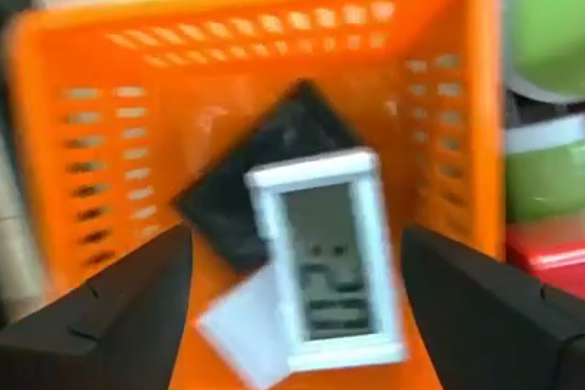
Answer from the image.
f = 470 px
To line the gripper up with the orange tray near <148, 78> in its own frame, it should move 5.0 cm to the left and 2.5 cm up.
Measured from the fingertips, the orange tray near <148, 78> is 9.2 cm away.
